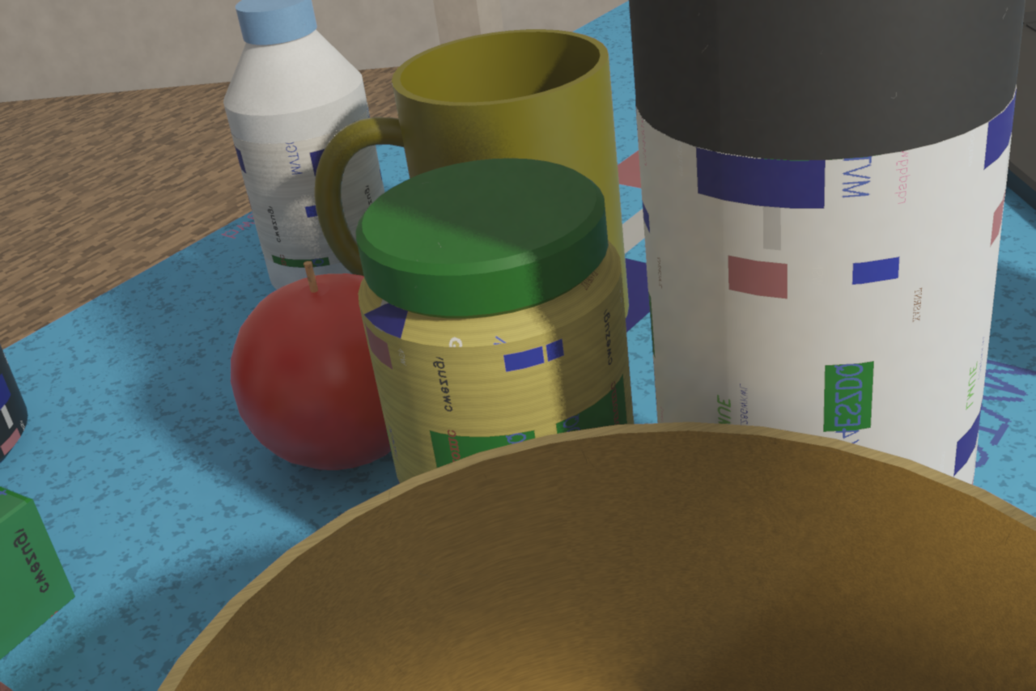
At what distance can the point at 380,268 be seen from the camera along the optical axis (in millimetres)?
285

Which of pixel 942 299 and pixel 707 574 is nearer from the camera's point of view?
pixel 942 299

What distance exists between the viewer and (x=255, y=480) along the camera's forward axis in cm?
40.3

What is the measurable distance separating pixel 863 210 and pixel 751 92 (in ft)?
0.101

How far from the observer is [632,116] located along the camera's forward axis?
640mm

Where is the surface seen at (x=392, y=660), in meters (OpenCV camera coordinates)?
(-0.027, 0.067, 0.250)

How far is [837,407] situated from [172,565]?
224mm

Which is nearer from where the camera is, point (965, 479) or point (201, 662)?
point (201, 662)

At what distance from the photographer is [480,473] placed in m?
0.242

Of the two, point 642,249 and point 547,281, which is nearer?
point 547,281

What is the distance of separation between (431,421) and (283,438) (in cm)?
9.3

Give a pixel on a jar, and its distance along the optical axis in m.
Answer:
[492,310], 0.279 m

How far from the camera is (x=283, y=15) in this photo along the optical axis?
459mm

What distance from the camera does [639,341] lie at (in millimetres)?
449

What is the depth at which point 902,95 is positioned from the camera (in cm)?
20.7

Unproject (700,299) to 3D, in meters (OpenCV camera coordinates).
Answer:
(0.038, -0.009, 0.244)

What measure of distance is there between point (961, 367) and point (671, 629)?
8.7cm

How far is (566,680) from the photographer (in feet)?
0.906
